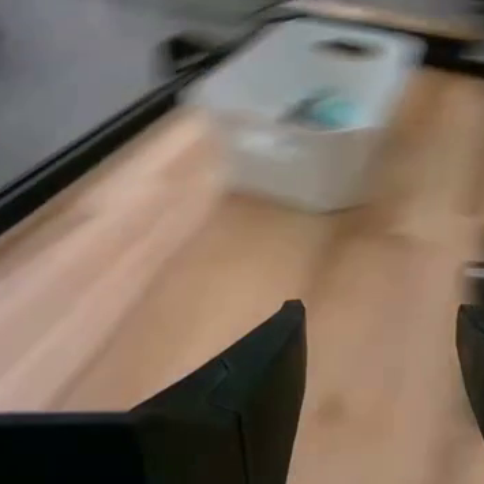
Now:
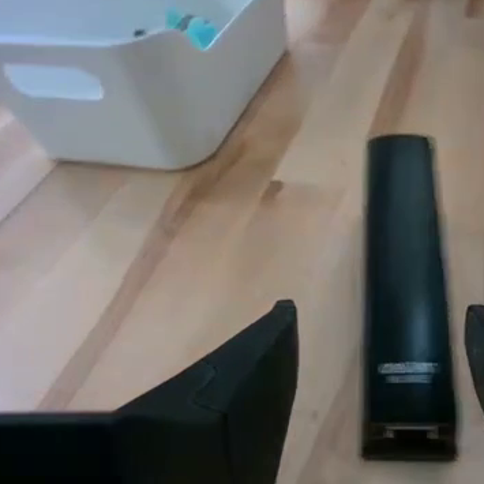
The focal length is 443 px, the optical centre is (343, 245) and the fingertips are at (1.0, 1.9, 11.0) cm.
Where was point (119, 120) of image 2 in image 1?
[299, 177]
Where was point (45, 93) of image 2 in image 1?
[252, 150]
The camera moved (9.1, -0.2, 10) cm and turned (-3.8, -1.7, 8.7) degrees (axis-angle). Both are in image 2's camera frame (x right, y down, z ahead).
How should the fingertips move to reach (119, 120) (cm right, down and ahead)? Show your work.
Match in image 1: (299, 177)
Lens distortion: small
Corrected for the turn = (299, 177) rotated by (3.8, 1.7, -8.7) degrees = (300, 153)
Disparity in x = 300 - 119 = 181 px
Pixels from centre = 300 - 343 = -43 px
Depth = (focal length * move right - pixels from centre * move ahead) / disparity = (443 * 9.1 - (-43) * 10) / 181 = (4031.3 - (-430)) / 181 = 4461.3 / 181 = 24.6 cm
Right of the camera: about -12.6 cm
Down from the camera: about -7.0 cm
From the fingertips = (right, down, depth) - fingertips = (-12.6, -7.0, 24.6) - (1.0, 1.9, 11.0) = (-13.6, -8.9, 13.6) cm
Between the fingers? no
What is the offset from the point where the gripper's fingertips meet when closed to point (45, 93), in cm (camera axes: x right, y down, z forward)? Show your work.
Match in image 1: (252, 150)
Lens distortion: small
Corrected for the turn = (252, 150) rotated by (3.8, 1.7, -8.7) degrees = (249, 134)
Disparity in x = 249 - 45 = 204 px
Pixels from centre = 249 - 343 = -94 px
Depth = (focal length * move right - pixels from centre * move ahead) / disparity = (443 * 9.1 - (-94) * 10) / 204 = (4031.3 - (-940)) / 204 = 4971.3 / 204 = 24.4 cm
Right of the camera: about -16.6 cm
Down from the camera: about -8.5 cm
From the fingertips = (right, down, depth) - fingertips = (-16.6, -8.5, 24.4) - (1.0, 1.9, 11.0) = (-17.6, -10.4, 13.4) cm
Between the fingers? no
